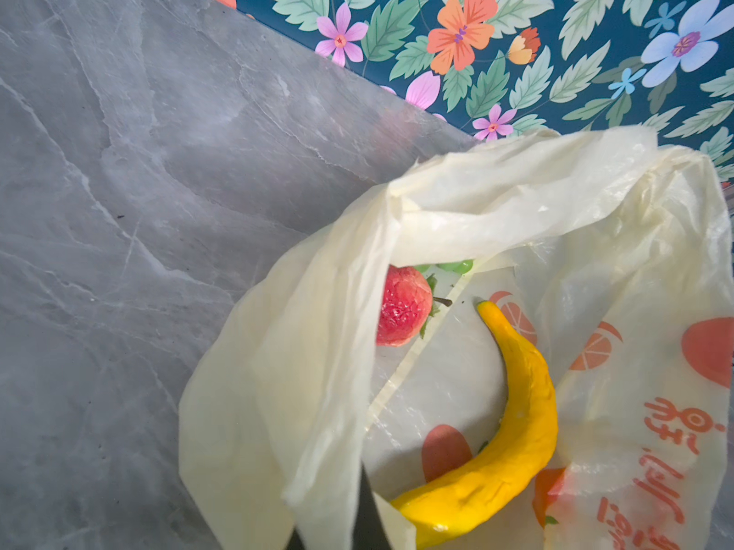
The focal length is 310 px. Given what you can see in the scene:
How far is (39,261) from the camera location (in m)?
0.138

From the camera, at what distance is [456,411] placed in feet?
0.727

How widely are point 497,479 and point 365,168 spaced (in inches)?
9.70

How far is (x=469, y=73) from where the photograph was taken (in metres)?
0.405

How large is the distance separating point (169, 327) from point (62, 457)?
0.062 metres

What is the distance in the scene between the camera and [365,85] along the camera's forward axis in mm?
365

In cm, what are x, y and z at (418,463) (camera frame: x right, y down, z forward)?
(3.1, 10.9, 19.2)

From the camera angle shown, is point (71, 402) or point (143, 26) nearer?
point (71, 402)

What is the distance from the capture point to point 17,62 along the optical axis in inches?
6.78

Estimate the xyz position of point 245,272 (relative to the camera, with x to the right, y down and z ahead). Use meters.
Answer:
(-0.078, -0.001, 0.189)

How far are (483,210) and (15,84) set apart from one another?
0.893 ft

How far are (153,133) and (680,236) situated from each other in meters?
0.366

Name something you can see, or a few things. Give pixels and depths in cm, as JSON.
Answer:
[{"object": "pale-yellow plastic bag", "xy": [514, 209], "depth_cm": 14.0}, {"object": "banana", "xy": [518, 428], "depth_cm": 20.9}, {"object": "red strawberry", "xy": [402, 307], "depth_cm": 17.4}]

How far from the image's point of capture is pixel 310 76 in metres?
0.318

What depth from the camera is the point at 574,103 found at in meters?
0.450

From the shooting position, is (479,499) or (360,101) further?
(360,101)

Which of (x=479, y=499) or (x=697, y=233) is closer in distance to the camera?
(x=479, y=499)

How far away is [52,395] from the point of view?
0.121 meters
